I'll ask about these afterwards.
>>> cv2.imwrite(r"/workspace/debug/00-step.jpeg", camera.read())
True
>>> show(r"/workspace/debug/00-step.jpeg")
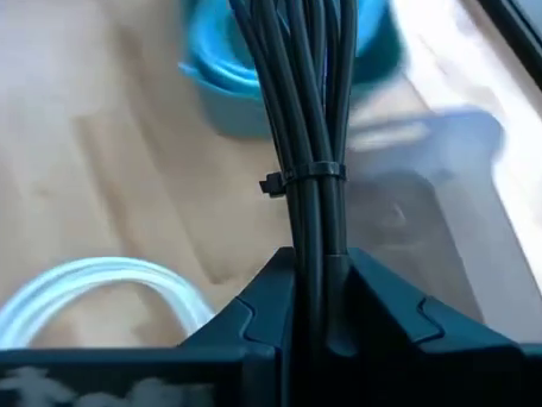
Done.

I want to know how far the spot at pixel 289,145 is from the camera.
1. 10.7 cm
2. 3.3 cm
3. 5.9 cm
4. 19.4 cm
1
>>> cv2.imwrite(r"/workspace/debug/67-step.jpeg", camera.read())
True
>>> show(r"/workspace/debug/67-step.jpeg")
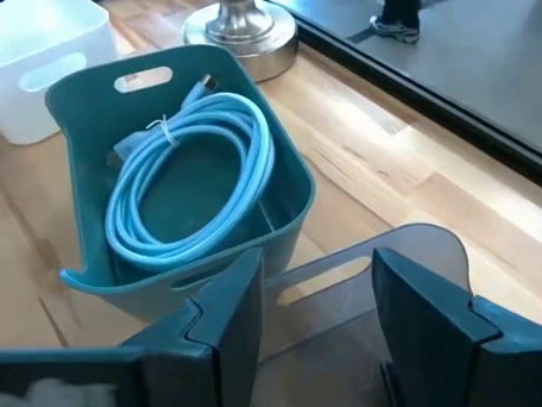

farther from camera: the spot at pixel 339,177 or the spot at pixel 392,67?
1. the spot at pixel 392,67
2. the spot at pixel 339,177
1
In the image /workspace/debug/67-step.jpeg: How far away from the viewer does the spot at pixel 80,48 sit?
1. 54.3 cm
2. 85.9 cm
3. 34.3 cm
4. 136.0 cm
3
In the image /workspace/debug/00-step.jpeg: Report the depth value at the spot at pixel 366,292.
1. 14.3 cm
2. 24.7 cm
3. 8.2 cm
3
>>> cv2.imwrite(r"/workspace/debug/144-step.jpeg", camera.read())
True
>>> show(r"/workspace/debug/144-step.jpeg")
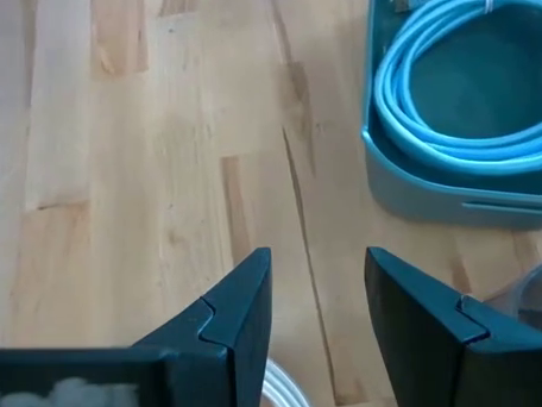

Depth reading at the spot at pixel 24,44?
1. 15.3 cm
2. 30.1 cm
2
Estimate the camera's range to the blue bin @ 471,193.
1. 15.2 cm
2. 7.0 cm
1
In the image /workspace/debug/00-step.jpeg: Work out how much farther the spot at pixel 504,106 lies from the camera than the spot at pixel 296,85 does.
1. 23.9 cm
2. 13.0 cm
1
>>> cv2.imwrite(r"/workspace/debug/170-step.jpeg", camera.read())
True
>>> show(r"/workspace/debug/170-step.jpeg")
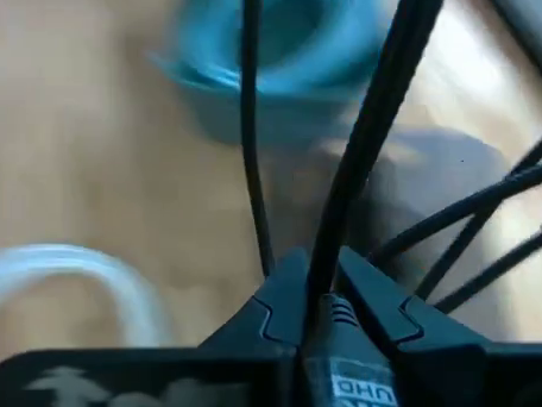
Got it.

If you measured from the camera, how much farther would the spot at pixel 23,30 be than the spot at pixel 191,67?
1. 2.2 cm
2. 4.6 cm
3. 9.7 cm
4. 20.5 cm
2
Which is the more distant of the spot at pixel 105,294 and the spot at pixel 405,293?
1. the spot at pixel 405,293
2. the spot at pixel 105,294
2
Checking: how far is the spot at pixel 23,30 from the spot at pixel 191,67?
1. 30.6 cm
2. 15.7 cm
2
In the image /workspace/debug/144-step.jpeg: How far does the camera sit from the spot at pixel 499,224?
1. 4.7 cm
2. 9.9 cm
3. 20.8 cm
3
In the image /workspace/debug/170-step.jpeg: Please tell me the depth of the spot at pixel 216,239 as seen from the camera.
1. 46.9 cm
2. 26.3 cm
2
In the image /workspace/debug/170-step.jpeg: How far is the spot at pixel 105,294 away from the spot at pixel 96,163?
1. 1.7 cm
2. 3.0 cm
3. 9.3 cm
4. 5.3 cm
3
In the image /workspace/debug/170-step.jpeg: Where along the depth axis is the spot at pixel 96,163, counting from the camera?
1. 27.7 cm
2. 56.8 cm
1
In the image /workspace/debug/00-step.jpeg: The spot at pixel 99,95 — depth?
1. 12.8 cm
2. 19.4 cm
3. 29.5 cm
3
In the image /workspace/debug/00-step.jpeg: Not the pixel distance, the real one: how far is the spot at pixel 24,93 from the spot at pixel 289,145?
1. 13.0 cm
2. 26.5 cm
2
